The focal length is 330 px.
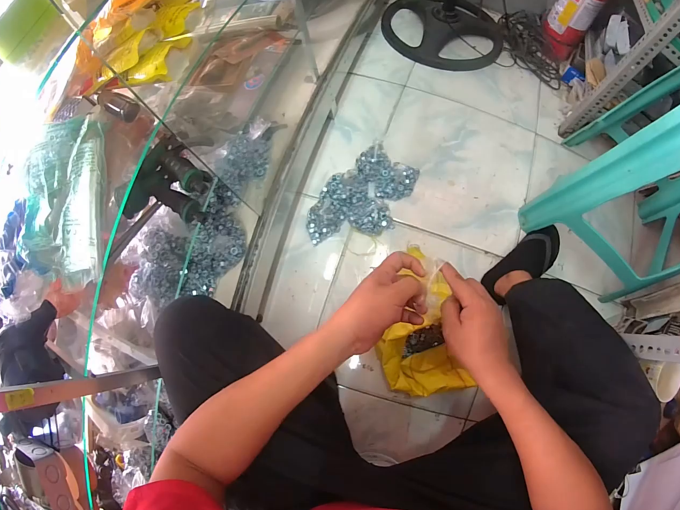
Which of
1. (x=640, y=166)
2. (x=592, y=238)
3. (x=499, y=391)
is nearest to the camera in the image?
(x=499, y=391)

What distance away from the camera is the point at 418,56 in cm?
85.2

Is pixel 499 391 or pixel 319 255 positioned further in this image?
pixel 319 255

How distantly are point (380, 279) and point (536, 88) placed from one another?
3.000 feet

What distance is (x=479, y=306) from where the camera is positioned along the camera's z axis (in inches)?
13.53

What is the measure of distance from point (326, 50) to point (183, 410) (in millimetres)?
809

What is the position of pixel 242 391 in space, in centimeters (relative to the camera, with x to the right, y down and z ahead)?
(-10.8, 14.2, 31.7)

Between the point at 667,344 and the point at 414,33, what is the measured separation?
1.08m

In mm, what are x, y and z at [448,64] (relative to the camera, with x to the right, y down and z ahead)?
(304, -583, 832)

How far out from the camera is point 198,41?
0.50 m

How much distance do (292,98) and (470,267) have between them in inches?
22.53

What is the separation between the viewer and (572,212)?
0.56m

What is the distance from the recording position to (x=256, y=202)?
64.3 centimetres

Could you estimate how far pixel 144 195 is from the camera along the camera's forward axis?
461 millimetres

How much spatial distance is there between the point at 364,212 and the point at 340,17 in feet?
1.90

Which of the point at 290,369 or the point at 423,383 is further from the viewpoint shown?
the point at 423,383

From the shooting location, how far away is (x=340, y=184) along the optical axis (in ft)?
2.49

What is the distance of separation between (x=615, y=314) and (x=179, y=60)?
1103 millimetres

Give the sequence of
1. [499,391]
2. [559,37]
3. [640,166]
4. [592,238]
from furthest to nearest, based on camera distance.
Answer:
[559,37]
[592,238]
[640,166]
[499,391]

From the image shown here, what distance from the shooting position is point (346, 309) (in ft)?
1.14

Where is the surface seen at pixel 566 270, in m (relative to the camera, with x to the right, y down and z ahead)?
(0.578, 0.035, 0.700)

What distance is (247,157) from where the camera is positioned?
62.7 cm
